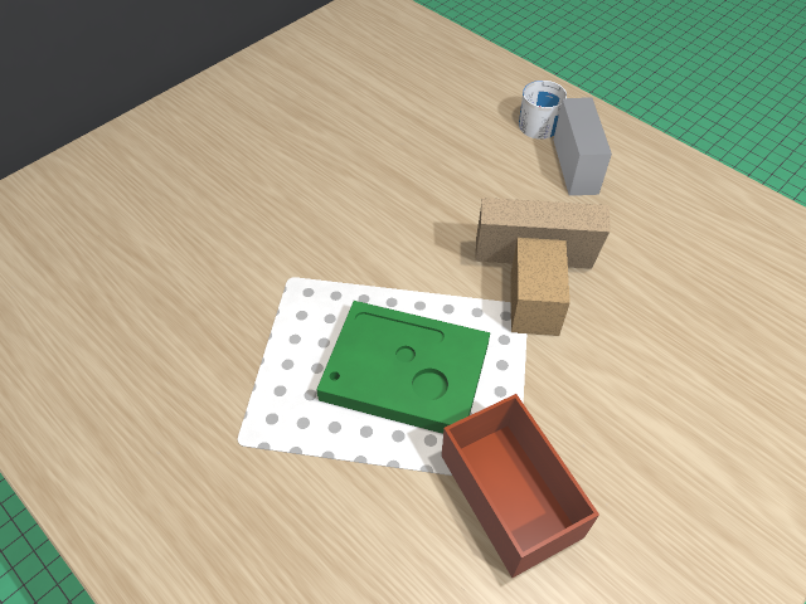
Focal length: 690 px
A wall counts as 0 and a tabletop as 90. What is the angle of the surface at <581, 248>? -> about 12°
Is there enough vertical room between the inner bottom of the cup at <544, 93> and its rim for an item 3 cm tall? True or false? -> true
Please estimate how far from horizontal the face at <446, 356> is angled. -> about 0°
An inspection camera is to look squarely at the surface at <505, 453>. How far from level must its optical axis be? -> about 90°
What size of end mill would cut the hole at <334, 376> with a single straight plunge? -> about 1 cm
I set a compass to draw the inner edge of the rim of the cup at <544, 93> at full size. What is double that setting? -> about 5 cm
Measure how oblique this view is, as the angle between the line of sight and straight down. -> about 36°
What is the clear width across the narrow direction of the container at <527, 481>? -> about 7 cm
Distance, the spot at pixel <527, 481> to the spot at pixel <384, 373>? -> about 17 cm
